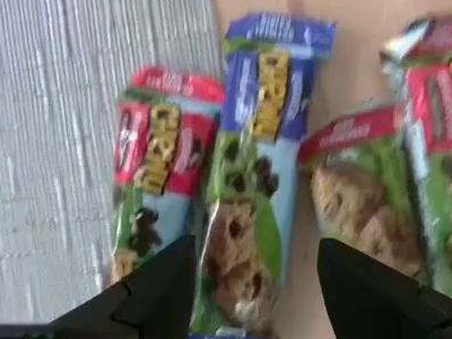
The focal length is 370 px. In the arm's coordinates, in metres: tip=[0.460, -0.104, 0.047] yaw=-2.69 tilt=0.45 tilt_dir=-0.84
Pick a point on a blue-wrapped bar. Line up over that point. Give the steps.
Blue-wrapped bar: pixel (251, 190)
Going straight down, the gripper lands at: (267, 252)
Gap right in the image ≈ -0.005 m
Gap up in the image ≈ 0.021 m
Image right, in the arm's axes = (cos(yaw), sin(yaw)) = (cos(-2.69), sin(-2.69)) = (-0.900, -0.436)
Image up, in the arm's axes = (-sin(yaw), cos(yaw)) = (0.436, -0.900)
Move = gap right × image right + gap up × image up = -0.005 × (-0.900, -0.436) + 0.021 × (0.436, -0.900) = (0.014, -0.017) m
Goal = tip + move = (0.460, -0.104) + (0.014, -0.017) = (0.474, -0.121) m
Distance to move = √(0.014² + (-0.017)²) = 0.022 m
Lined up to begin with (within 0.02 m)? 0.022 ≥ 0.02, so no
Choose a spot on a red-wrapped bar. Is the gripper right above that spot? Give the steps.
Red-wrapped bar: pixel (154, 172)
Going straight down, the gripper lands at: (267, 252)
Gap right in the image ≈ -0.040 m
Gap up in the image ≈ 0.028 m
Image right, in the arm's axes = (cos(yaw), sin(yaw)) = (cos(-2.69), sin(-2.69)) = (-0.900, -0.436)
Image up, in the arm's axes = (-sin(yaw), cos(yaw)) = (0.436, -0.900)
Move = gap right × image right + gap up × image up = -0.040 × (-0.900, -0.436) + 0.028 × (0.436, -0.900) = (0.048, -0.008) m
Goal = tip + move = (0.460, -0.104) + (0.048, -0.008) = (0.508, -0.112) m
Distance to move = √(0.048² + (-0.008)²) = 0.049 m
Lined up (within 0.02 m)? 0.049 ≥ 0.02, so no
